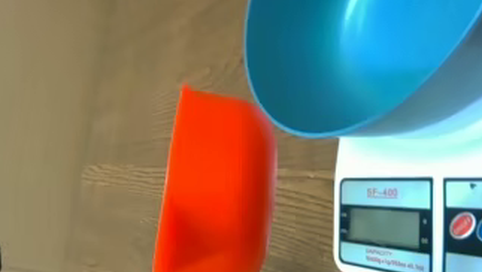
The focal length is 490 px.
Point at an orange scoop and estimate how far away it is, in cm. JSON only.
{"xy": [221, 171], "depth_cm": 12.0}
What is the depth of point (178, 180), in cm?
12.0
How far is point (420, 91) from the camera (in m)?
0.188
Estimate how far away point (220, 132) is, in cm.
12.4
